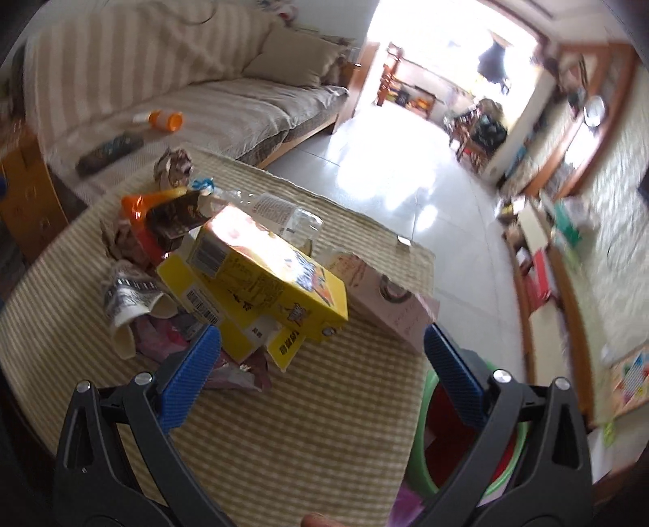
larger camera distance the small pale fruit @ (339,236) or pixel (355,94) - No small pale fruit in this image.
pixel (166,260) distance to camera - 19.9 cm.
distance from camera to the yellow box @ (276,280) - 17.4 cm.
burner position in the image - Burner not visible.
